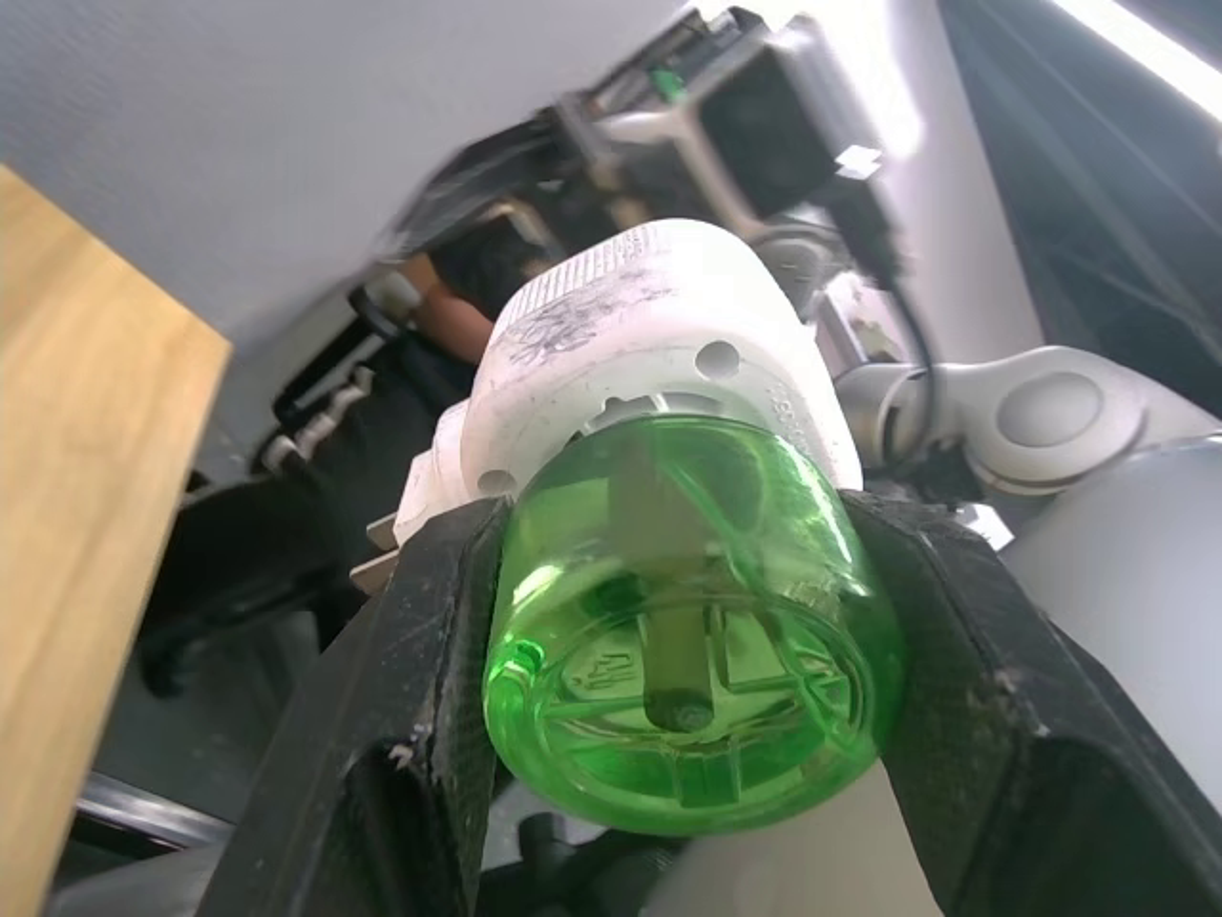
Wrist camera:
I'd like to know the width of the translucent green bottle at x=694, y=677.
Something like 4.0 cm.
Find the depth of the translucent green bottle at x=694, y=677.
7.5 cm.
